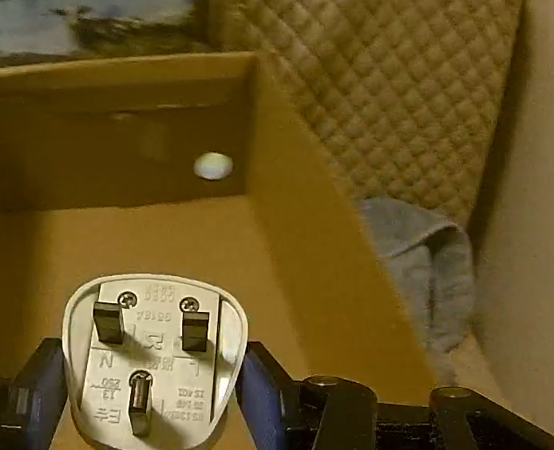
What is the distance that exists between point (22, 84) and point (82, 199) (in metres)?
0.110

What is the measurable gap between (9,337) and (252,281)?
174mm

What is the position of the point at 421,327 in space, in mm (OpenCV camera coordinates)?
(189, 130, 753)

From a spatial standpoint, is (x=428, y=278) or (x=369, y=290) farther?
(x=428, y=278)

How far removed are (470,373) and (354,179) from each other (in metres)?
0.315

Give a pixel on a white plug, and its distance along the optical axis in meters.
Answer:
(151, 378), 0.133 meters

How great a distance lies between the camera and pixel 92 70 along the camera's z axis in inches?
15.49

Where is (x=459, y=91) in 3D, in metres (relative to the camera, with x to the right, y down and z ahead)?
(0.253, -0.176, 0.778)

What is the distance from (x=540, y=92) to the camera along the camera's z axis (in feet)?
2.652

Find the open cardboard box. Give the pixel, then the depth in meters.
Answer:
(322, 211), 0.328 meters

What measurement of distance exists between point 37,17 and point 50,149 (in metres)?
0.188

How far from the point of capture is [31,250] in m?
0.423

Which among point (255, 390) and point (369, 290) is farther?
point (369, 290)

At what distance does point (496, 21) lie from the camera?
28.87 inches

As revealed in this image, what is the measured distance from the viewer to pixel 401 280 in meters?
0.775

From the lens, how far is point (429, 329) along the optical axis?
2.487 feet

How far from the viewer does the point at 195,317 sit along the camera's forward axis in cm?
14.2

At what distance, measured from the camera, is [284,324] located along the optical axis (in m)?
0.400

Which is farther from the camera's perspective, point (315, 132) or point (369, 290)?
point (315, 132)
